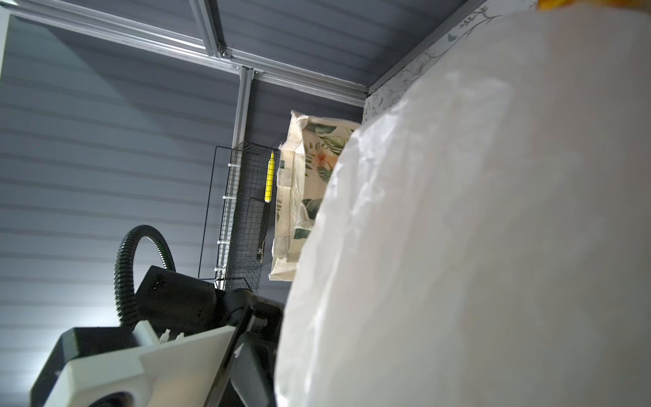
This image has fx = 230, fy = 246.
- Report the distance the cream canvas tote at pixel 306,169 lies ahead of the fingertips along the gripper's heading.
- 238mm
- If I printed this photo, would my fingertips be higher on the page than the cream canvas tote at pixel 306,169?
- no
